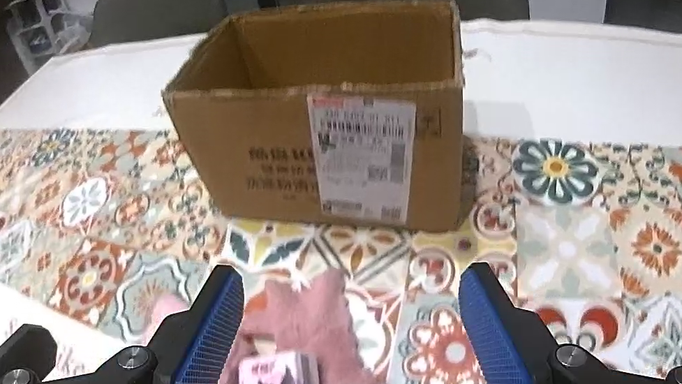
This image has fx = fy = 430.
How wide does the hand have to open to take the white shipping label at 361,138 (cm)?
7.3 centimetres.
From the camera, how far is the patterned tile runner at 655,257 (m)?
0.298 metres.
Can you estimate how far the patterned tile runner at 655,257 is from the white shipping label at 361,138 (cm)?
27.6 centimetres.
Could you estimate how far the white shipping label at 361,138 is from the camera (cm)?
30.4 centimetres.
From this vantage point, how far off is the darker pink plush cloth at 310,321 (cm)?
30.1 centimetres.
